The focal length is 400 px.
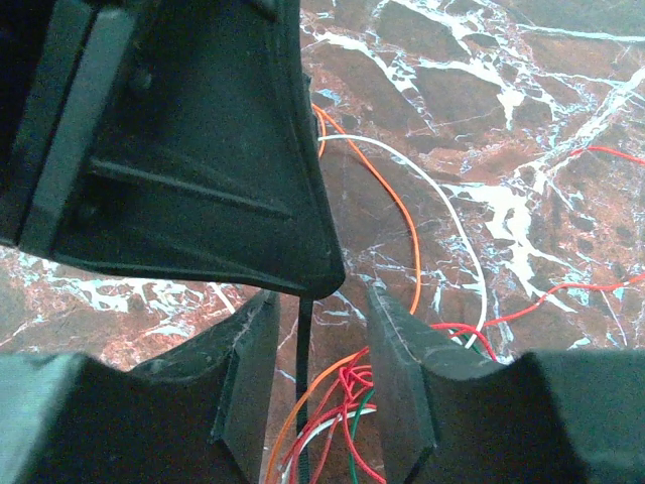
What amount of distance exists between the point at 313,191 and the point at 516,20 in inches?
13.02

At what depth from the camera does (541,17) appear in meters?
0.33

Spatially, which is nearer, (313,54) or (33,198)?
(33,198)

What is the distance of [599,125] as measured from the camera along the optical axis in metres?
0.27

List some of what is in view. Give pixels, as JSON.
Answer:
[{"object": "black zip tie", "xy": [305, 347]}]

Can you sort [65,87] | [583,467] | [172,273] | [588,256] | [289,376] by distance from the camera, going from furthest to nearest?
[588,256] → [289,376] → [172,273] → [65,87] → [583,467]

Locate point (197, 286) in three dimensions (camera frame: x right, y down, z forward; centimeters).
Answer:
(-6.4, 2.1, 19.7)

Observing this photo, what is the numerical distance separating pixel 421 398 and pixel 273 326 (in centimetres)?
7.3

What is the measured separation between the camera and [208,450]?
6.4cm

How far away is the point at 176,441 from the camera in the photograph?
55 mm

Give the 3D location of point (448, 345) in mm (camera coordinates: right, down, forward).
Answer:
(27, 22, 87)

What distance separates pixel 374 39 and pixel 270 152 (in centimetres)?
25.9

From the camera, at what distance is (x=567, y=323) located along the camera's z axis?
0.656 ft

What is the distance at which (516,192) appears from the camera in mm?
239

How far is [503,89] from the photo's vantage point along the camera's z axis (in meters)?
0.28

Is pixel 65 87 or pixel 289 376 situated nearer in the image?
pixel 65 87

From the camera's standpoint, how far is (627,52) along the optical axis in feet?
1.03
